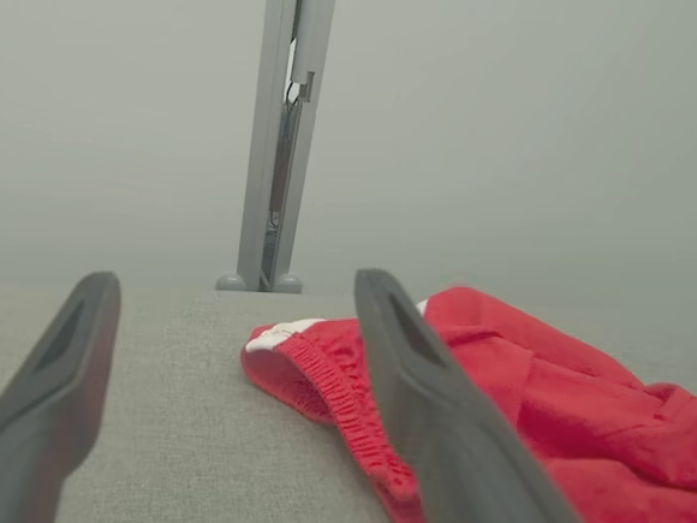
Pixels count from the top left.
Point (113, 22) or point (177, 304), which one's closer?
point (177, 304)
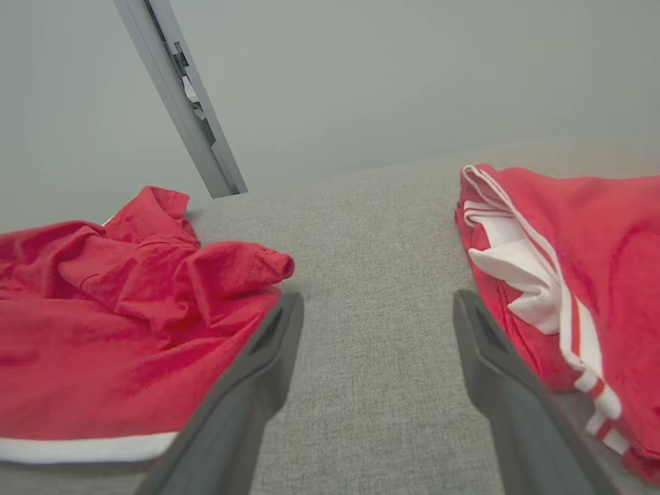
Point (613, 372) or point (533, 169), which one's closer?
point (613, 372)
